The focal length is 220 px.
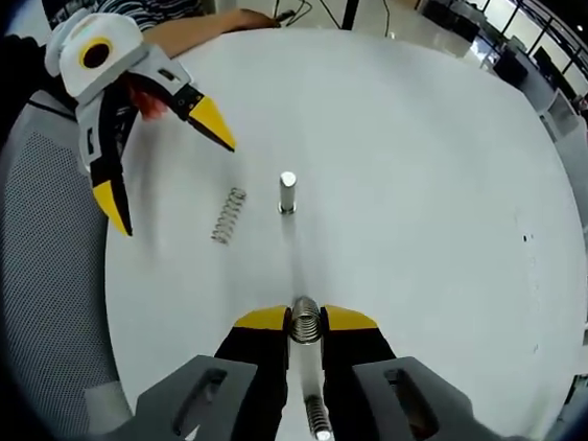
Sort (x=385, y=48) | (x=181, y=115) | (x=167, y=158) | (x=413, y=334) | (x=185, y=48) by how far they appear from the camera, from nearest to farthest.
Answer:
(x=181, y=115) < (x=413, y=334) < (x=167, y=158) < (x=185, y=48) < (x=385, y=48)

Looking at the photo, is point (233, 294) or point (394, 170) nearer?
point (233, 294)

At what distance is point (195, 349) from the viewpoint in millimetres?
161

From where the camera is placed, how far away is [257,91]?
0.257 metres

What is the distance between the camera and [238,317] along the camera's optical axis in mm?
173

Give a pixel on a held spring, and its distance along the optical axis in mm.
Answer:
(308, 322), 109 mm

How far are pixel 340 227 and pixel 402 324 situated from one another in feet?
0.369

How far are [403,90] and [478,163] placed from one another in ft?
0.543

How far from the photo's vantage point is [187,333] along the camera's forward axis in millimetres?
165

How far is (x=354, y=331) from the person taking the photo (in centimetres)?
8.0

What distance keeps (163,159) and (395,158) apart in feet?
0.890

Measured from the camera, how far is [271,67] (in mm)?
276

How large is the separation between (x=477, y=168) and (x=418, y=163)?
12.3cm

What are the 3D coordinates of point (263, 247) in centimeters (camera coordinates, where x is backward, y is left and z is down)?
(-19.4, 2.7, 2.4)

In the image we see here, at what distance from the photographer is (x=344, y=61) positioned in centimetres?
29.1

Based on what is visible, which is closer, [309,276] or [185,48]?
[309,276]

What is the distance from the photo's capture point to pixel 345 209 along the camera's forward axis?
0.208 metres

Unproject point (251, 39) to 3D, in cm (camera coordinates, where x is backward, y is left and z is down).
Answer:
(-31.0, 8.4, -34.3)
